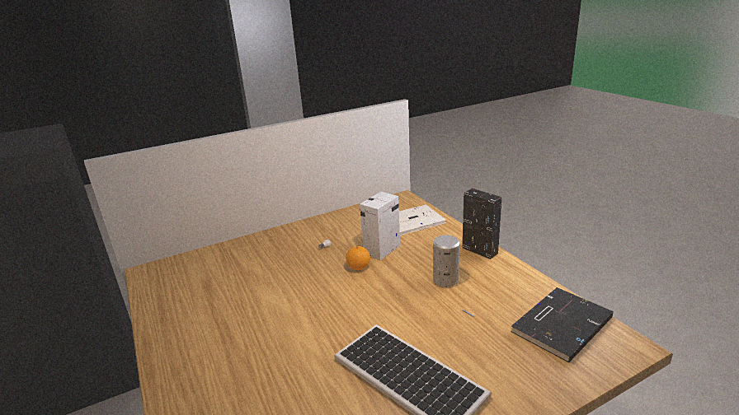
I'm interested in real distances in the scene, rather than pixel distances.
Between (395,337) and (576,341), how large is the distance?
15.02 inches

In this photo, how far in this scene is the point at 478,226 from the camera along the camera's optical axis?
52.33 inches

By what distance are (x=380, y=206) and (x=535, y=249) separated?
62.60 inches

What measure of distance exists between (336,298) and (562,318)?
1.752ft

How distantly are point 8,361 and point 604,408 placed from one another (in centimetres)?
202.9

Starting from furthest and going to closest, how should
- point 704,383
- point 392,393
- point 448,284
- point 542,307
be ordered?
point 704,383 > point 448,284 > point 542,307 > point 392,393

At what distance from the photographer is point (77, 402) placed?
69.92 inches

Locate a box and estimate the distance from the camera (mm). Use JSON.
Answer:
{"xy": [481, 222], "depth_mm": 1318}

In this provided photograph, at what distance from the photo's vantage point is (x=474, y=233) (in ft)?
4.424

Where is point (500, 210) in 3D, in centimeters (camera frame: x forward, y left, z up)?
(130.0, -35.3, -0.8)

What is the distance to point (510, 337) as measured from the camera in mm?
1056

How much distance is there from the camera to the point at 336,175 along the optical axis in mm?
1633

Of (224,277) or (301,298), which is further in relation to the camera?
(224,277)

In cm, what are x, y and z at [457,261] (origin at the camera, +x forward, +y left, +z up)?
(120.9, -22.1, -13.6)

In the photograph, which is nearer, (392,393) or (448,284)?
(392,393)

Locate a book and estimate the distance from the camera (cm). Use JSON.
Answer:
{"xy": [562, 324], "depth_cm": 106.1}

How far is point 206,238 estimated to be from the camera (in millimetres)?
1493

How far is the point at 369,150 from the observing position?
1.657 metres

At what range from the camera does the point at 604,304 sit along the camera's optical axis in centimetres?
216.6
